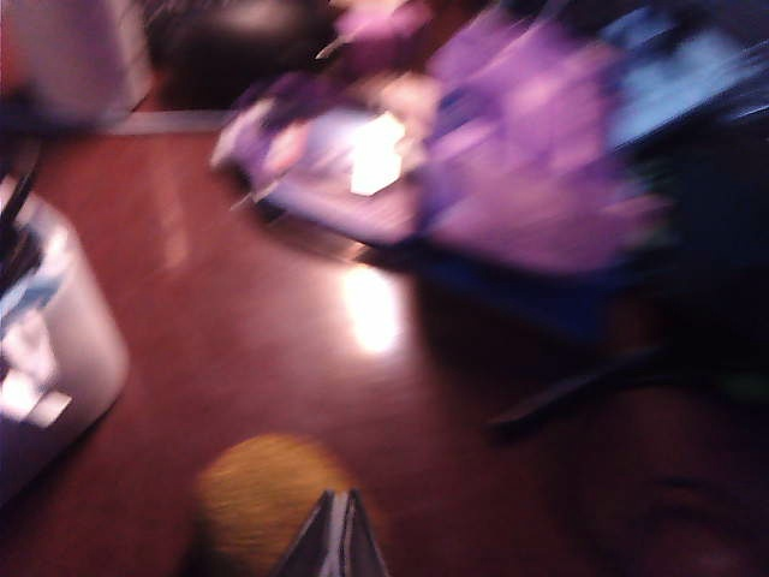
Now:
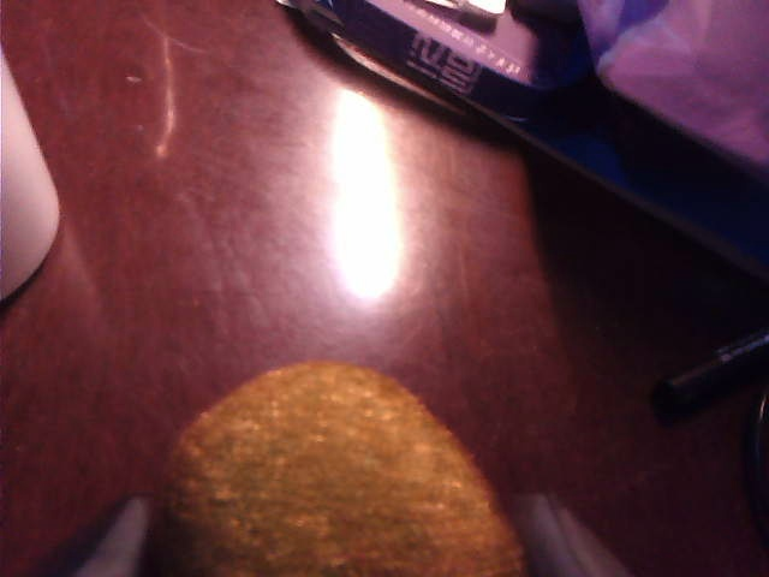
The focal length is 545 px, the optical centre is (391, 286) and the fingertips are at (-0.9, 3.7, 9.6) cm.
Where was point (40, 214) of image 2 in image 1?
[118, 363]
